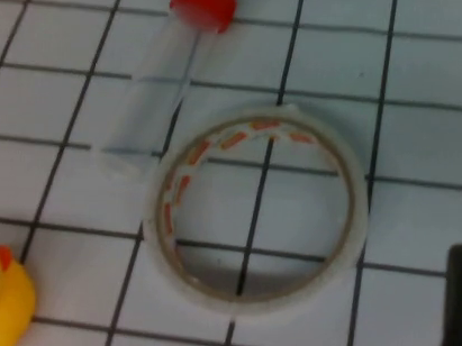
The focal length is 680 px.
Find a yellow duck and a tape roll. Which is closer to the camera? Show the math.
Yellow duck: pixel (7, 287), depth ≈ 27.0 cm
Tape roll: pixel (287, 124), depth ≈ 31.3 cm
Comparison: 27.0 < 31.3
Closer to the camera: yellow duck
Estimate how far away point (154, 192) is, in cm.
31.3
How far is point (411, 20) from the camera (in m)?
0.362
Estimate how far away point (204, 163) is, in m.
0.327
